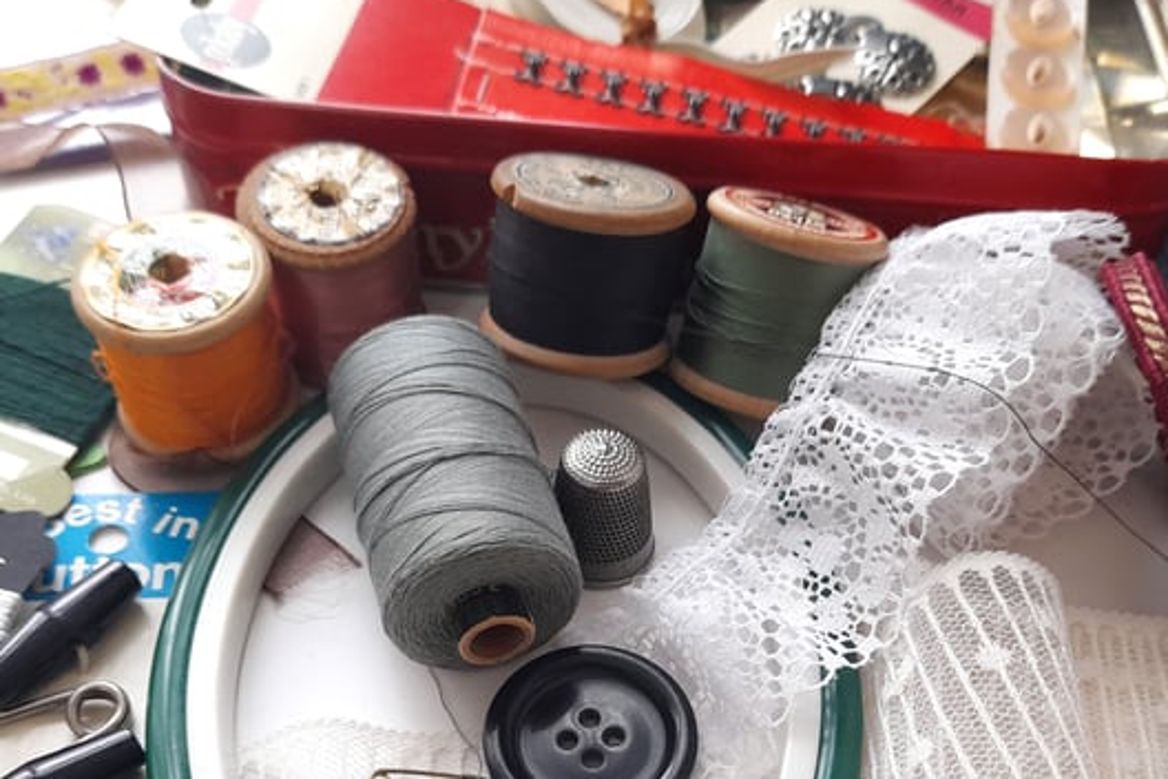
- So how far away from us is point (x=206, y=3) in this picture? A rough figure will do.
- Approximately 40 cm.
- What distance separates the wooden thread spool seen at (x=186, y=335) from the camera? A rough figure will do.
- Approximately 36 cm.
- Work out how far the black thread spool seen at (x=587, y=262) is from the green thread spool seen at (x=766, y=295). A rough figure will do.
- Approximately 3 cm.
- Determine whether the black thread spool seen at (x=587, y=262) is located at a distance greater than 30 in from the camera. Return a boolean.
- False
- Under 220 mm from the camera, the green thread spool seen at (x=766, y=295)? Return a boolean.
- False
